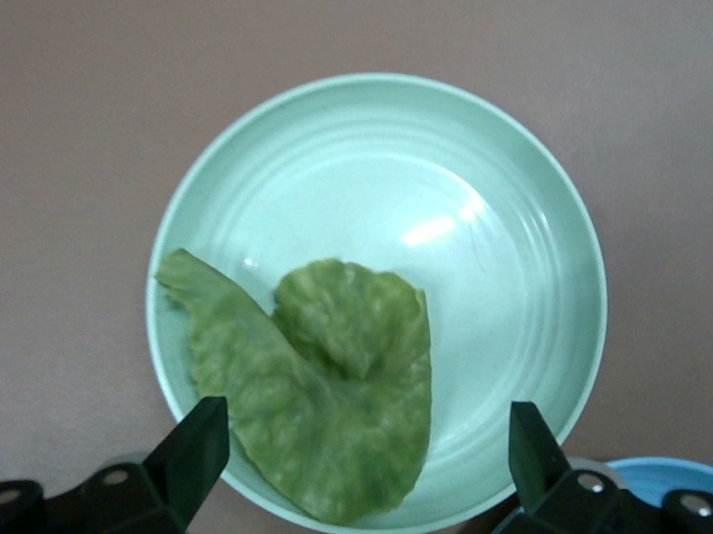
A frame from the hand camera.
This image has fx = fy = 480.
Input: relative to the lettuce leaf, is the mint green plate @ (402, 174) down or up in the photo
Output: up
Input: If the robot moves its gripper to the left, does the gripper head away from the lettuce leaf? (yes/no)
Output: No
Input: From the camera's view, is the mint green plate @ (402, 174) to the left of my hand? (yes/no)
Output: No
